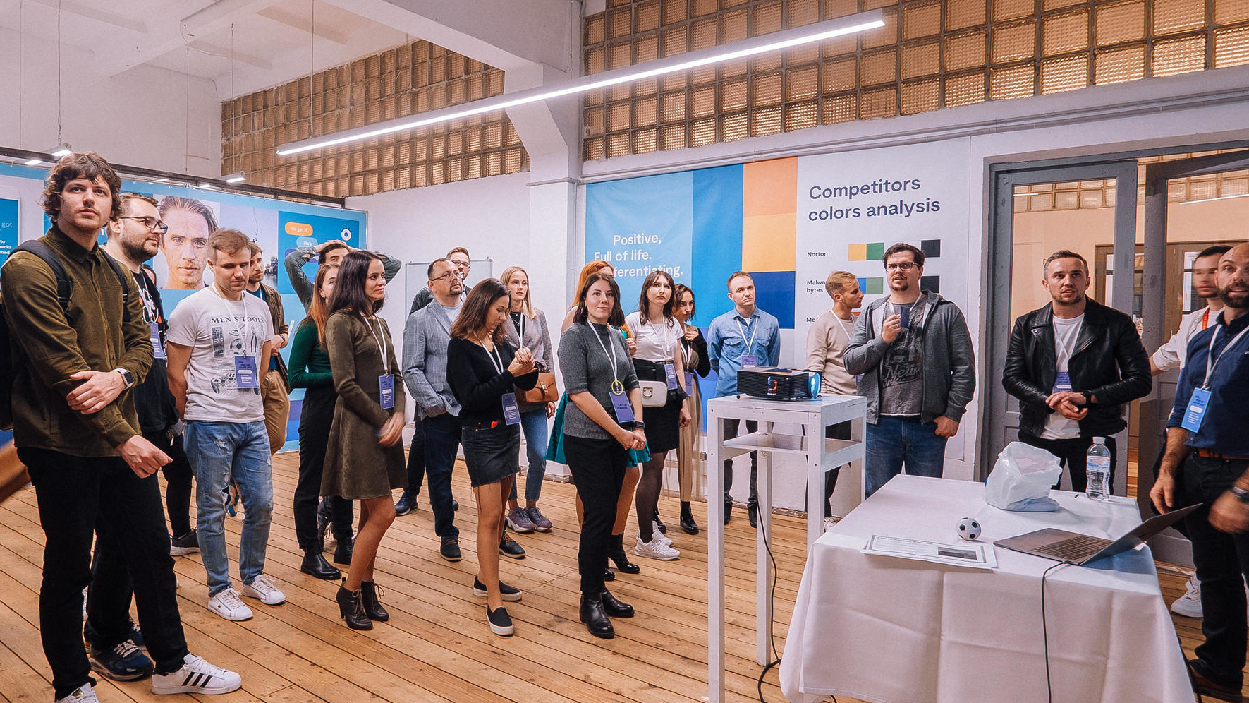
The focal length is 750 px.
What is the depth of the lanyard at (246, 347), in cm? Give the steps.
Edge pixels: (244, 311), (249, 390)
True size parallel to the image plane ≈ 36.0 cm
Apparent size = √((249 − 244)² + (390 − 311)²) = 79 px
Distance = focal length × true size / apparent size = 750 × 36.0 / 79 = 341.8 cm
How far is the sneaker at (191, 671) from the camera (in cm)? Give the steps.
Edge pixels: (151, 676), (240, 676)
True size parallel to the image plane ≈ 32.9 cm
Apparent size = 240 − 151 = 89 px
Distance = focal length × true size / apparent size = 750 × 32.9 / 89 = 277.2 cm
